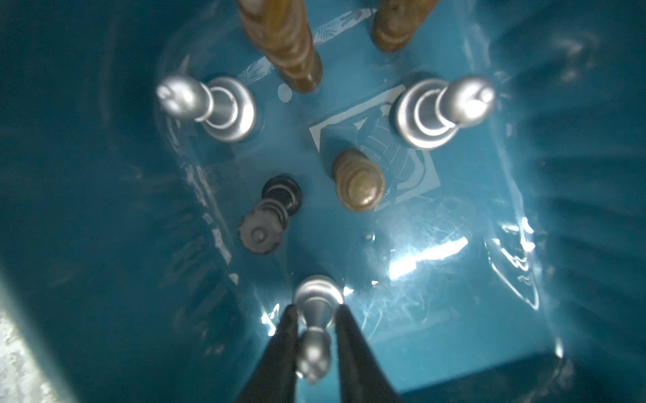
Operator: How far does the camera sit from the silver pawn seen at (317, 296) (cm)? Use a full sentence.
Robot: Seen from the camera, the silver pawn seen at (317, 296) lies at a depth of 9.8 centimeters.
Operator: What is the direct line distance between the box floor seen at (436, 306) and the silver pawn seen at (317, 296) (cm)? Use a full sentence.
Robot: The vector from the box floor seen at (436, 306) to the silver pawn seen at (317, 296) has a length of 5.9 centimeters.
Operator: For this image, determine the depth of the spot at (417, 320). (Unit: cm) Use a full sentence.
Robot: Looking through the camera, the spot at (417, 320) is about 11.0 centimeters away.
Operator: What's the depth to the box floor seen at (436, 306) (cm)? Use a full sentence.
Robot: The distance from the camera to the box floor seen at (436, 306) is 10.8 centimeters.
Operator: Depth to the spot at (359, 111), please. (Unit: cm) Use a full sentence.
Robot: The estimated depth of the spot at (359, 111) from the camera is 9.5 centimeters.
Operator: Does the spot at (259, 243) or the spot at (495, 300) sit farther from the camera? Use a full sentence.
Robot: Of the pair the spot at (259, 243) and the spot at (495, 300), the one farther out is the spot at (495, 300).
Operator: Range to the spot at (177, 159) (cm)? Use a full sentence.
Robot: Looking through the camera, the spot at (177, 159) is about 10.4 centimeters away.
